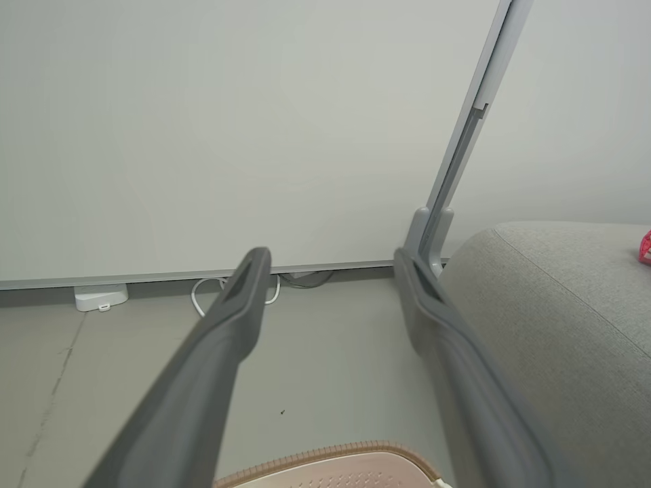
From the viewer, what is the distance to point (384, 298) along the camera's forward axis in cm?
85.6

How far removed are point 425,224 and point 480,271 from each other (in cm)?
31.8

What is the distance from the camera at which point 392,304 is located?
2.755 feet

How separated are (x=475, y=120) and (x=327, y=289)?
52.8 cm

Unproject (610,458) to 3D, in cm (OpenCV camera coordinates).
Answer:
(30.2, 22.9, 32.5)

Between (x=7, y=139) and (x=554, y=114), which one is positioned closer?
(x=7, y=139)

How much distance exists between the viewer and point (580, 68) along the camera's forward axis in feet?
2.270

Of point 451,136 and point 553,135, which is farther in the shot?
point 553,135

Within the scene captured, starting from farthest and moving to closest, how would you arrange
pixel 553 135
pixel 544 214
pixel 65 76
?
pixel 544 214 → pixel 553 135 → pixel 65 76

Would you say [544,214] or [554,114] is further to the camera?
[544,214]

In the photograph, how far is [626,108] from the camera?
31.43 inches

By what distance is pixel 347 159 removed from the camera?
2.185ft

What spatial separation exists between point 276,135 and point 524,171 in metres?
0.650

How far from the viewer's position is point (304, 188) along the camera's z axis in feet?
2.210

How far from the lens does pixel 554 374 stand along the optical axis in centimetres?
39.2

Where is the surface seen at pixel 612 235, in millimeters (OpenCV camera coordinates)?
(491, -14, 528)

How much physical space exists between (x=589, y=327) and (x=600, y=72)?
2.285 feet

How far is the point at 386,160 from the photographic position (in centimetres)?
69.5

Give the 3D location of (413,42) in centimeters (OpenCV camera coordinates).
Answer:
(15.8, -36.5, 57.4)

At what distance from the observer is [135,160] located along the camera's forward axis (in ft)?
1.814

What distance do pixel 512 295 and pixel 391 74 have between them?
0.435 meters

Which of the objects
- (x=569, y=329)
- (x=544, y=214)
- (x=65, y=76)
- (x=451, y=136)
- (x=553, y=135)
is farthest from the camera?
(x=544, y=214)

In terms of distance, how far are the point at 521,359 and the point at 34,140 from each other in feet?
2.527
